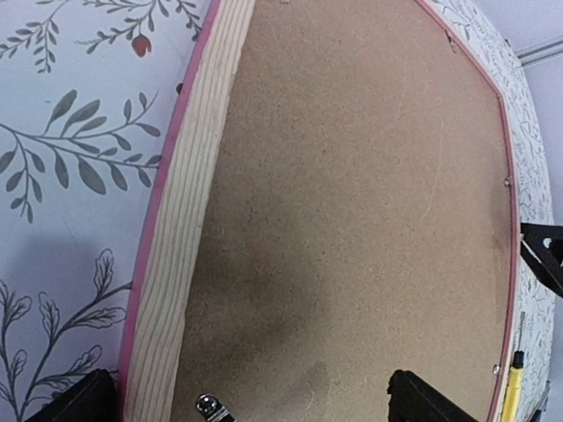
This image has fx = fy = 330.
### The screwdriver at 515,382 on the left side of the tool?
Nope

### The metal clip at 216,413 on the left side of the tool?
Yep

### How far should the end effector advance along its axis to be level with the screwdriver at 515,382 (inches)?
4.1 inches or so.

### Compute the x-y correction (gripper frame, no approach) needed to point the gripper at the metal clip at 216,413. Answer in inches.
Go 0.5 inches to the left and 0.9 inches down.

